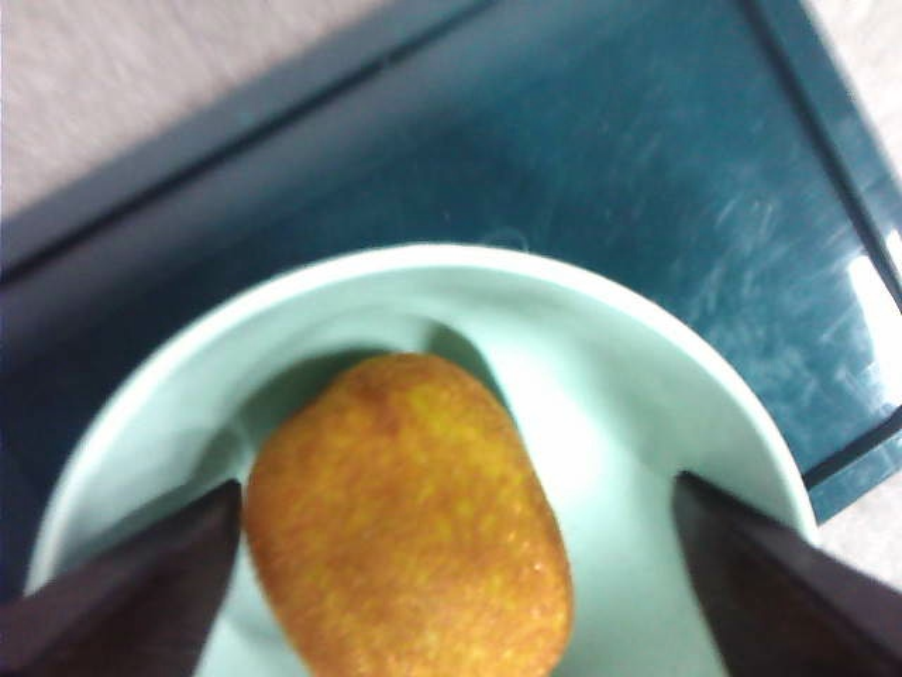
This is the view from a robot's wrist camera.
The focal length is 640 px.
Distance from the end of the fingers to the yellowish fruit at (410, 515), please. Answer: 0.015 m.
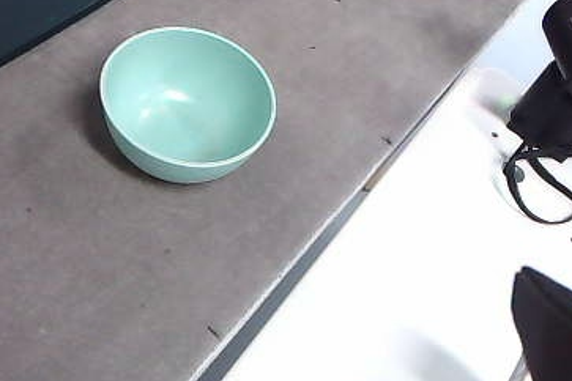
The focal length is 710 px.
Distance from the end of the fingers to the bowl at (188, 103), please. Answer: 0.419 m.
